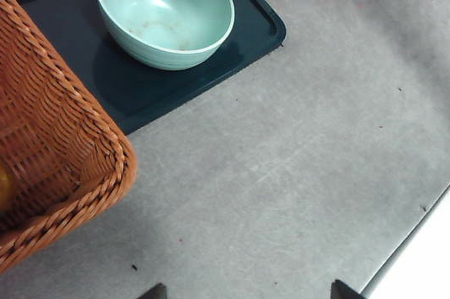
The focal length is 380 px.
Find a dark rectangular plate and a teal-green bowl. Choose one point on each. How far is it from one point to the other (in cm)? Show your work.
Dark rectangular plate: at (144, 84), depth ≈ 36.2 cm
Teal-green bowl: at (167, 28), depth ≈ 39.3 cm
Difference across the image ≈ 6.8 cm
Depth difference = 39.3 - 36.2 = 3.1 cm
Straight-line distance = sqrt(difference across the image^2 + depth difference^2) = sqrt(6.8^2 + 3.1^2) = 7.5 cm
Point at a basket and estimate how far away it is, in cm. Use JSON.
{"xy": [44, 167], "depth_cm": 29.7}
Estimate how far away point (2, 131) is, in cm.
29.5
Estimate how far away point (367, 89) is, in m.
0.469
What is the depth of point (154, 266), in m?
0.311
